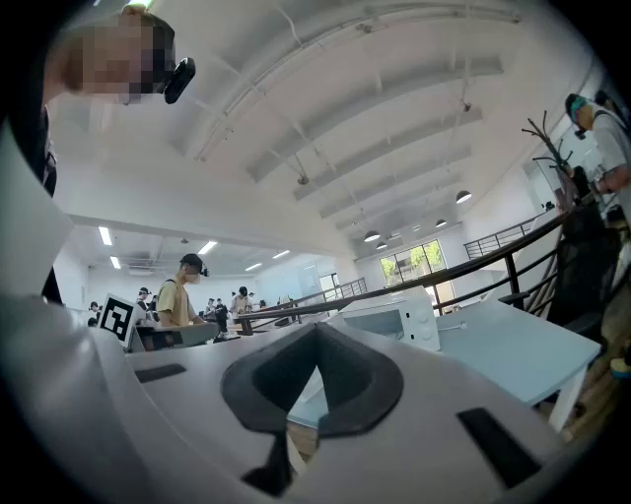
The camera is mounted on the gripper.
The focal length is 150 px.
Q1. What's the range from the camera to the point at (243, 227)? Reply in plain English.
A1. Depth: 265 centimeters.

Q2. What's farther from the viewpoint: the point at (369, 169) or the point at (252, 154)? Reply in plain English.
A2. My answer is the point at (369, 169).

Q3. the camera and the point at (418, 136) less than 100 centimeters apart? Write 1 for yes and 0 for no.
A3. 0

